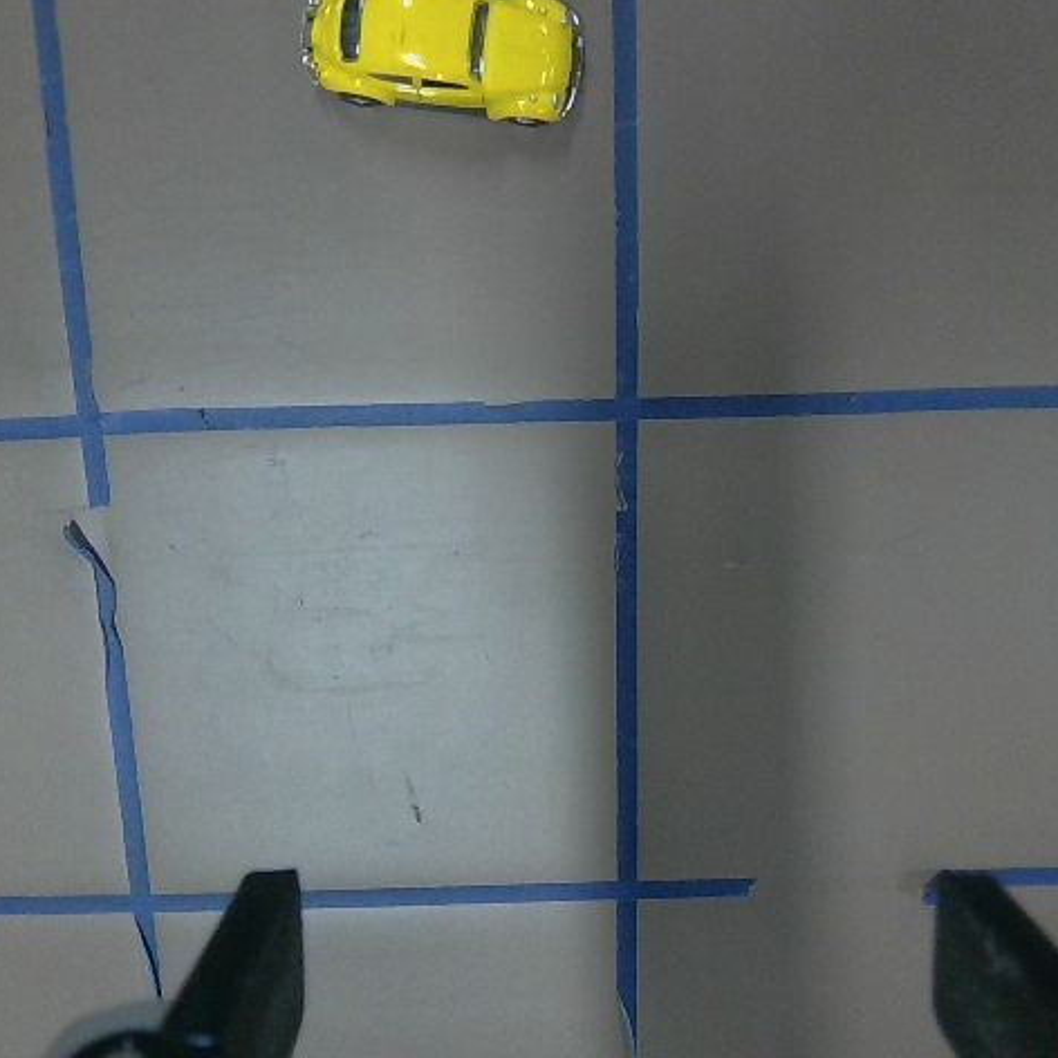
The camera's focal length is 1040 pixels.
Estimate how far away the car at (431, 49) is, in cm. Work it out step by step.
True size ≈ 11.3 cm
Opposite edges: (304, 37), (581, 64)
Apparent size = √((581 − 304)² + (64 − 37)²) = 278 px
Distance from the camera = focal length × true size / apparent size = 1040 × 11.3 / 278 = 42.3 cm
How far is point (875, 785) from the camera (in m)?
0.51
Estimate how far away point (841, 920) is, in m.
0.52
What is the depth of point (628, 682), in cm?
49.2
